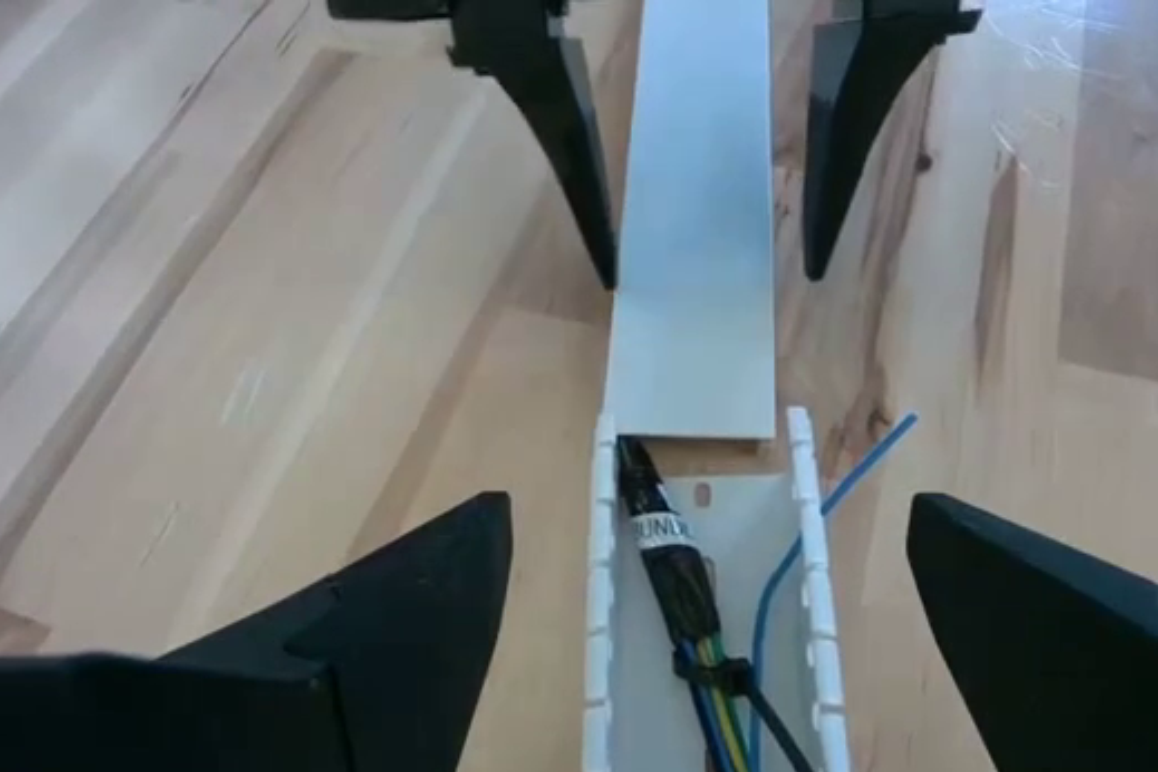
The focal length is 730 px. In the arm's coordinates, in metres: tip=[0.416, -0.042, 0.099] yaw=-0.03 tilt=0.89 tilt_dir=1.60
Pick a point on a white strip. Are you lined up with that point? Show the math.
White strip: pixel (692, 315)
Going straight down, the gripper lands at: (702, 659)
Offset right in the image: about 0.002 m
Offset up in the image: about 0.103 m
Image right, in the arm's axes = (cos(yaw), sin(yaw)) = (cos(-0.03), sin(-0.03)) = (1.000, -0.030)
Image up, in the arm's axes = (-sin(yaw), cos(yaw)) = (0.030, 1.000)
Move = offset right * image right + offset up * image up = 0.002 * (1.000, -0.030) + 0.103 * (0.030, 1.000) = (0.005, 0.103) m
New position = tip + move = (0.416, -0.042) + (0.005, 0.103) = (0.421, 0.061) m
Distance to move = sqrt(0.005^2 + 0.103^2) = 0.103 m
Lined up (within 0.02 m)? 0.103 >= 0.02, so no
